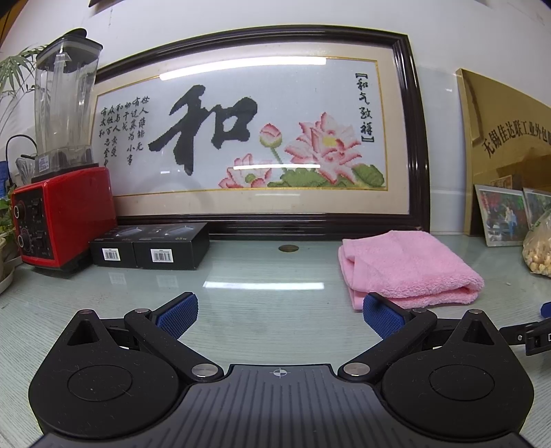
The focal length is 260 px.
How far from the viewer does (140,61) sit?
46.9 cm

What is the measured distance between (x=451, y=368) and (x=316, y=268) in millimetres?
329

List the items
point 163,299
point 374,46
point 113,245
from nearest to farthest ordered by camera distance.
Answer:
point 163,299, point 113,245, point 374,46

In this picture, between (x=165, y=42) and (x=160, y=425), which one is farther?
(x=165, y=42)

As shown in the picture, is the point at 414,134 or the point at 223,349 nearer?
the point at 223,349

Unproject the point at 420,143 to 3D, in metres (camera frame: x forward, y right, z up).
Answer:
(0.441, 0.279, 0.180)

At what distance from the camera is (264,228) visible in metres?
0.492

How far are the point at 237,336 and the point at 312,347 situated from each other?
7.4cm

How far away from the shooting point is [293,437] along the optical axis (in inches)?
1.51

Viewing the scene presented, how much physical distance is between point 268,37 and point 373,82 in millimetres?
249

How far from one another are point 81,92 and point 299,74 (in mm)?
457

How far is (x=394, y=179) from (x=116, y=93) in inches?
27.51

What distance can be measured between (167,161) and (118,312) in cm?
35.0

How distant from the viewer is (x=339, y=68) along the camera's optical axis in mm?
448

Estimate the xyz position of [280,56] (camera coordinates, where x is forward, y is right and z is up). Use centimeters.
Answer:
(45.4, -0.2, 37.6)

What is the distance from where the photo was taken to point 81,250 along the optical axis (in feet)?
1.157

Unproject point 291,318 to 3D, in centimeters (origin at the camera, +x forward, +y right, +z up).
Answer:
(26.6, 1.1, -9.1)

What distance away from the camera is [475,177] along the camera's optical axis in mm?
458

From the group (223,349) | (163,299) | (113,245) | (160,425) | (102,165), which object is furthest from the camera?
(102,165)

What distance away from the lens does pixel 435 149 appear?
493 millimetres

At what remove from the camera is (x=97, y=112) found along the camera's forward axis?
1.642ft

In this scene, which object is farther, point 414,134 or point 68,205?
point 414,134

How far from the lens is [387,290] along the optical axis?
0.829ft
